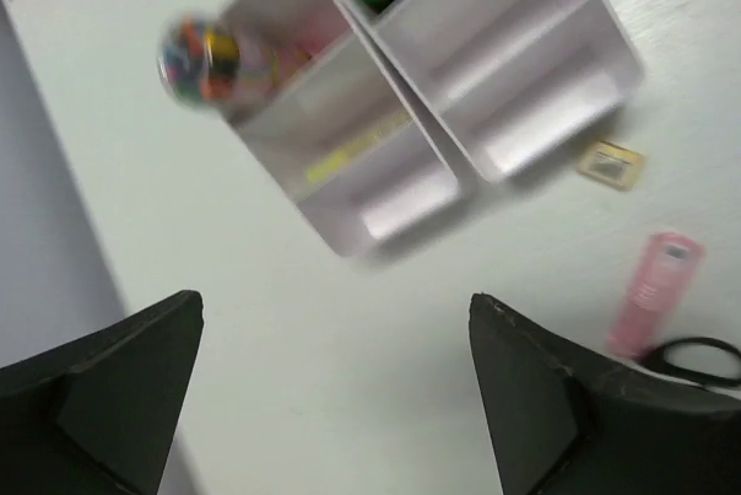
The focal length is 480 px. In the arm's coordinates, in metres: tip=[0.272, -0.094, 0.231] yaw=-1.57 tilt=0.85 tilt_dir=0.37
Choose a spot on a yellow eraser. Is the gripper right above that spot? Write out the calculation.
Yellow eraser: at (609, 163)
Going straight down, the gripper lands at: (460, 241)
Error right in the picture ≈ 0.093 m
Error up in the picture ≈ 0.053 m
Picture right, in the arm's axes = (cos(yaw), sin(yaw)) = (cos(-1.57), sin(-1.57)) = (0.001, -1.000)
Picture up, in the arm's axes = (-sin(yaw), cos(yaw)) = (1.000, 0.001)
Move = error right × picture right + error up × picture up = 0.093 × (0.001, -1.000) + 0.053 × (1.000, 0.001) = (0.053, -0.093) m
Goal = tip + move = (0.272, -0.094) + (0.053, -0.093) = (0.325, -0.187) m
Distance to move = √(0.053² + (-0.093)²) = 0.107 m
Lined up (within 0.02 m)? 0.107 ≥ 0.02, so no
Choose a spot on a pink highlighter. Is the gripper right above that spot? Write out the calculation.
Pink highlighter: at (671, 257)
Going straight down, the gripper lands at: (460, 241)
Error right in the picture ≈ 0.130 m
Error up in the picture ≈ -0.003 m
Picture right, in the arm's axes = (cos(yaw), sin(yaw)) = (cos(-1.57), sin(-1.57)) = (0.001, -1.000)
Picture up, in the arm's axes = (-sin(yaw), cos(yaw)) = (1.000, 0.001)
Move = error right × picture right + error up × picture up = 0.130 × (0.001, -1.000) + (-0.003) × (1.000, 0.001) = (-0.003, -0.130) m
Goal = tip + move = (0.272, -0.094) + (-0.003, -0.130) = (0.269, -0.224) m
Distance to move = √((-0.003)² + (-0.130)²) = 0.130 m
Lined up (within 0.02 m)? 0.130 ≥ 0.02, so no
